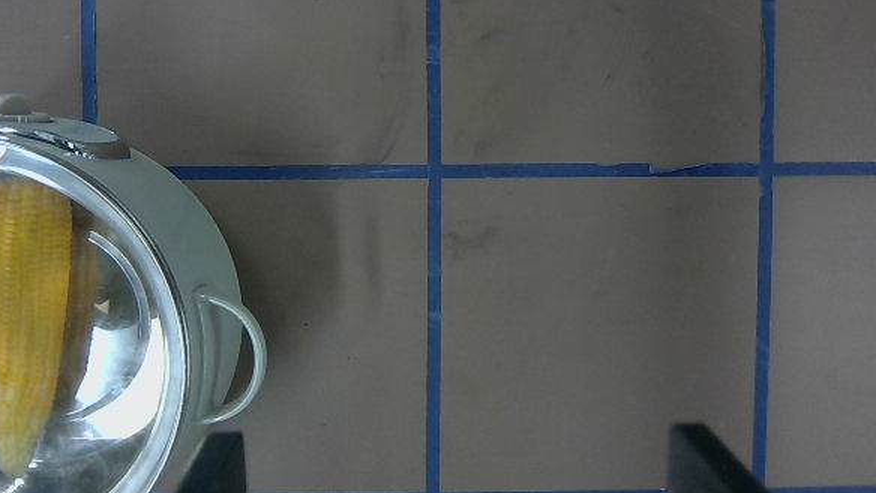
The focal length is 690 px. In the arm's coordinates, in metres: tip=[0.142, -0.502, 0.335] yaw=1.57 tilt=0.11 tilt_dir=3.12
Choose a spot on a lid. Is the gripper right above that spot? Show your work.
Lid: pixel (51, 358)
Spot straight below the gripper: (417, 272)
Offset right in the image ≈ -0.220 m
Offset up in the image ≈ -0.037 m
Image right, in the arm's axes = (cos(yaw), sin(yaw)) = (cos(1.57), sin(1.57)) = (0.001, 1.000)
Image up, in the arm's axes = (-sin(yaw), cos(yaw)) = (-1.000, 0.001)
Move = offset right * image right + offset up * image up = -0.220 * (0.001, 1.000) + (-0.037) * (-1.000, 0.001) = (0.037, -0.220) m
New position = tip + move = (0.142, -0.502) + (0.037, -0.220) = (0.179, -0.722) m
Length of the move = sqrt(0.037^2 + (-0.220)^2) = 0.223 m
Lined up (within 0.02 m)? 0.223 >= 0.02, so no
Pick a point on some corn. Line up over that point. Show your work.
Corn: pixel (24, 219)
Spot straight below the gripper: (417, 272)
Offset right in the image ≈ -0.228 m
Offset up in the image ≈ 0.046 m
Image right, in the arm's axes = (cos(yaw), sin(yaw)) = (cos(1.57), sin(1.57)) = (0.001, 1.000)
Image up, in the arm's axes = (-sin(yaw), cos(yaw)) = (-1.000, 0.001)
Move = offset right * image right + offset up * image up = -0.228 * (0.001, 1.000) + 0.046 * (-1.000, 0.001) = (-0.046, -0.228) m
New position = tip + move = (0.142, -0.502) + (-0.046, -0.228) = (0.096, -0.730) m
Length of the move = sqrt((-0.046)^2 + (-0.228)^2) = 0.233 m
Lined up before moving (within 0.02 m)? 0.233 >= 0.02, so no
